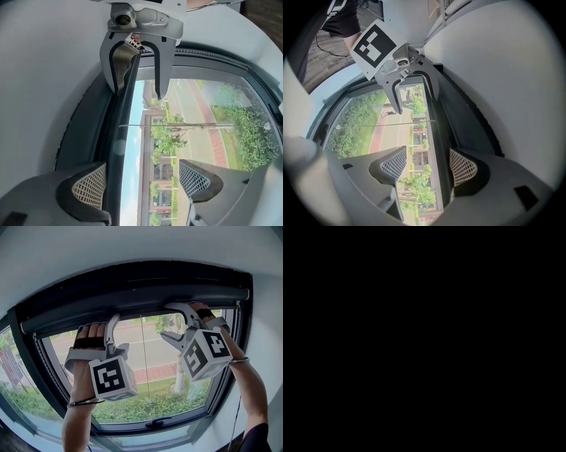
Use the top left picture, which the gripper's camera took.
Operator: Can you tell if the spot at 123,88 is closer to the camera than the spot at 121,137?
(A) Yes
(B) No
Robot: B
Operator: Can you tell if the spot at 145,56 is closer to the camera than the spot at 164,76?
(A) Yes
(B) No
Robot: B
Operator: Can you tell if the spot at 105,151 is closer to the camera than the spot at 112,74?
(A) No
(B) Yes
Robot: B
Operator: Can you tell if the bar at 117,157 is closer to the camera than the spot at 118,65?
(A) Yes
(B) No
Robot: A
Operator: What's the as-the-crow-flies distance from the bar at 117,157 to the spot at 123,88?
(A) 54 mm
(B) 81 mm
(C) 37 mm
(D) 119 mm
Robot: D
